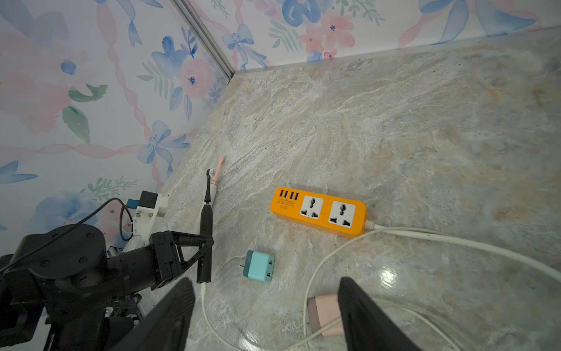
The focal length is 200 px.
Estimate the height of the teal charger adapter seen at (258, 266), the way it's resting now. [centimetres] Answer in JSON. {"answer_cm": 2.8}
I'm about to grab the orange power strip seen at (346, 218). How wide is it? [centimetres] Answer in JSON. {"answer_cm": 5.3}
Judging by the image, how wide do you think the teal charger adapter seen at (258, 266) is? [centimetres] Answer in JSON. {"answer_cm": 4.9}
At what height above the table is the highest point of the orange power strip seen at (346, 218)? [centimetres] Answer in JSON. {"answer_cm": 3.1}
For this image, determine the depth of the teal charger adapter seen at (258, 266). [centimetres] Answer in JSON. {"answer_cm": 32.8}
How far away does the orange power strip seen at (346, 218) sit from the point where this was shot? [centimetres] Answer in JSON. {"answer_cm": 29.1}
